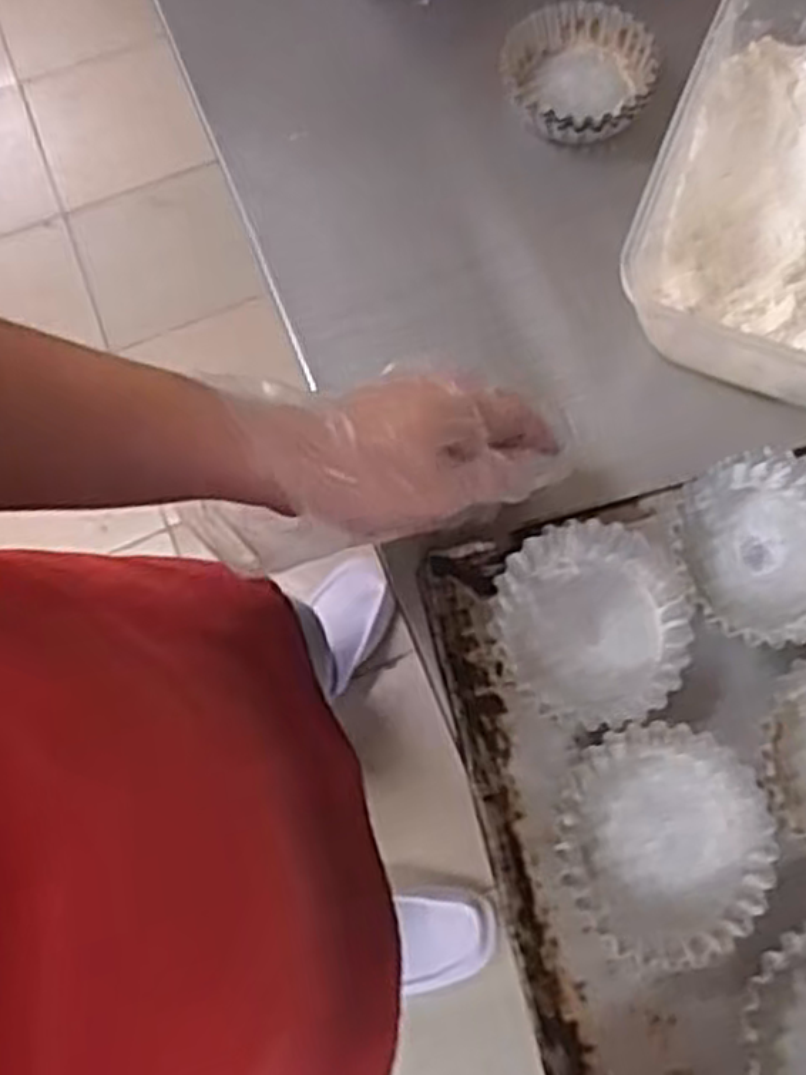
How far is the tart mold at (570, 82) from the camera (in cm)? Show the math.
Endpoints: (499, 66), (660, 66)
Actual size: about 10.5 cm
Size in pixels = 660 - 499 = 161 px
Focal length: about 1040 px
Depth = focal length * actual size / size in pixels = 1040 * 10.5 / 161 = 67.8 cm
